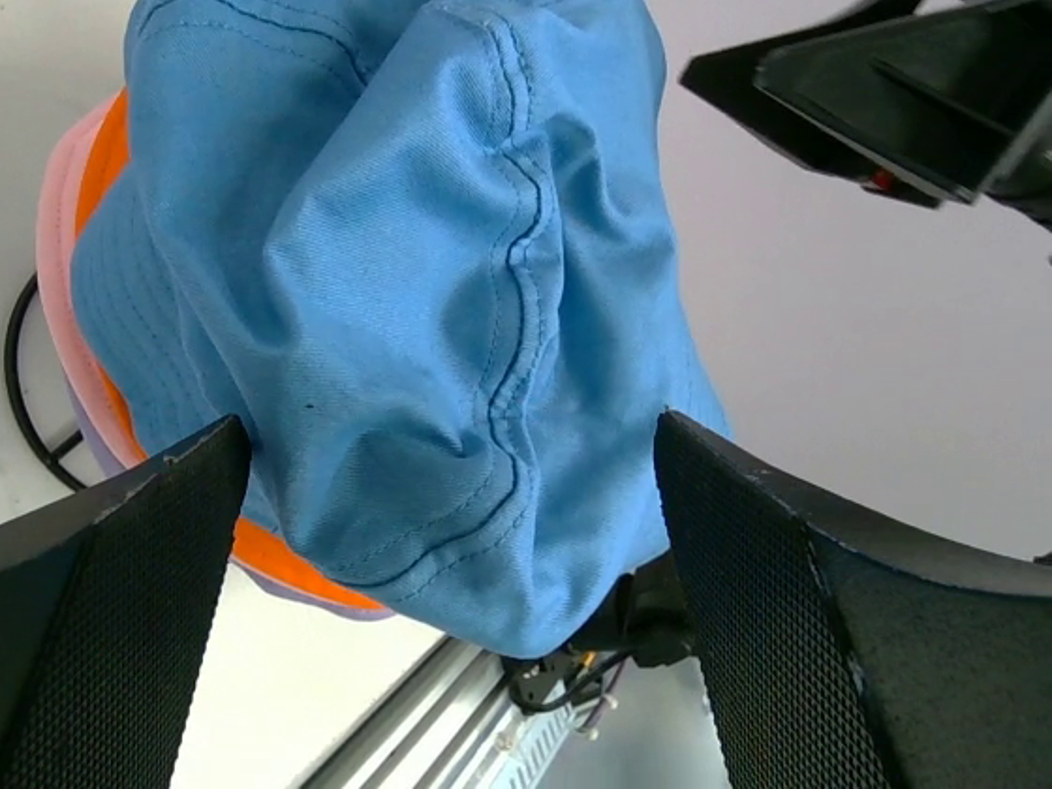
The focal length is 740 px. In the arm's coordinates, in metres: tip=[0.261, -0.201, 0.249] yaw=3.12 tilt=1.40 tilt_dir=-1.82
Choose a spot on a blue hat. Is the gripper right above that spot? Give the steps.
Blue hat: at (331, 173)
Spot straight below the gripper: (440, 424)
Error right in the image: about -0.042 m
Error up in the image: about 0.033 m
Image right, in the arm's axes = (cos(yaw), sin(yaw)) = (cos(3.12), sin(3.12)) = (-1.000, 0.022)
Image up, in the arm's axes = (-sin(yaw), cos(yaw)) = (-0.022, -1.000)
Move = error right * image right + error up * image up = -0.042 * (-1.000, 0.022) + 0.033 * (-0.022, -1.000) = (0.041, -0.034) m
New position = tip + move = (0.261, -0.201) + (0.041, -0.034) = (0.302, -0.235) m
Distance to move = sqrt(0.041^2 + (-0.034)^2) = 0.053 m
Lined up (within 0.02 m)? 0.053 >= 0.02, so no
